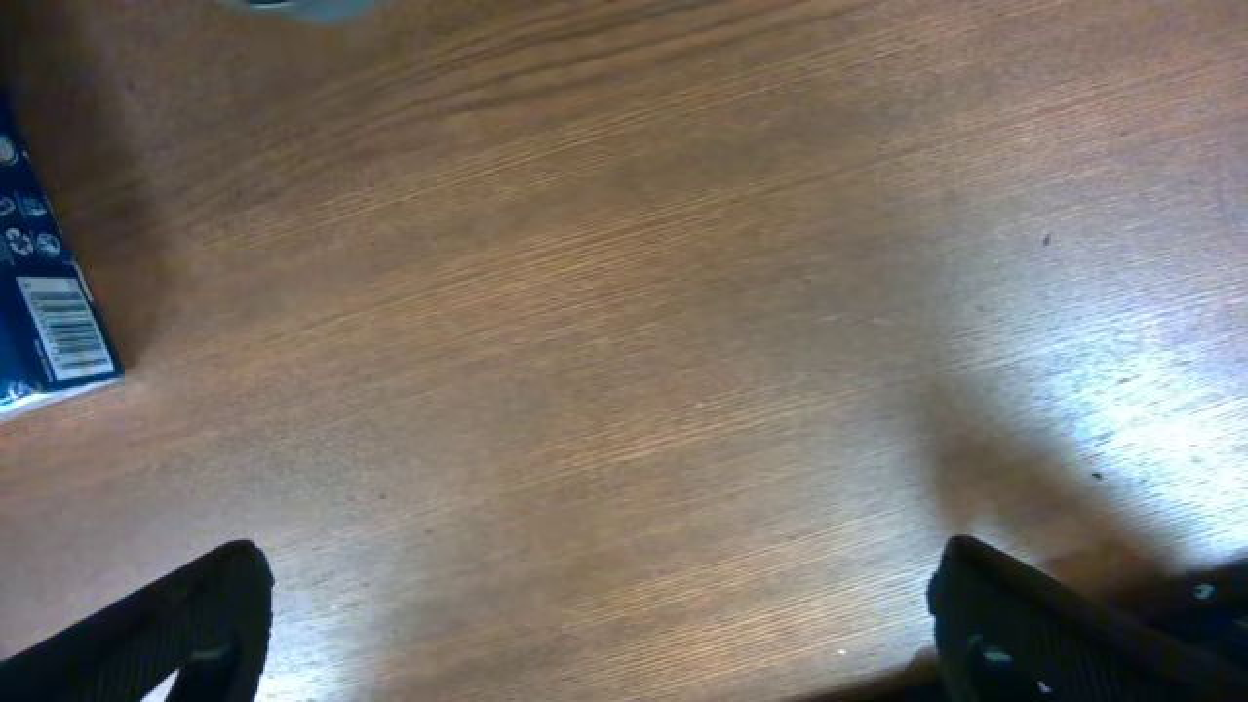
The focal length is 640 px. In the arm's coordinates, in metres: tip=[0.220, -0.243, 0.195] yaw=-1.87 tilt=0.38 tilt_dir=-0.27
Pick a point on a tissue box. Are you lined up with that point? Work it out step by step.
Tissue box: pixel (59, 357)
Going straight down, the gripper lands at: (629, 391)
Error right in the picture ~ -0.244 m
Error up in the picture ~ 0.016 m
Picture right, in the arm's axes = (cos(yaw), sin(yaw)) = (cos(-1.87), sin(-1.87)) = (-0.295, -0.956)
Picture up, in the arm's axes = (-sin(yaw), cos(yaw)) = (0.956, -0.295)
Move = error right * picture right + error up * picture up = -0.244 * (-0.295, -0.956) + 0.016 * (0.956, -0.295) = (0.087, 0.229) m
Goal = tip + move = (0.220, -0.243) + (0.087, 0.229) = (0.307, -0.014) m
Length of the move = sqrt(0.087**2 + 0.229**2) = 0.245 m
Lined up (within 0.02 m)? 0.245 >= 0.02, so no
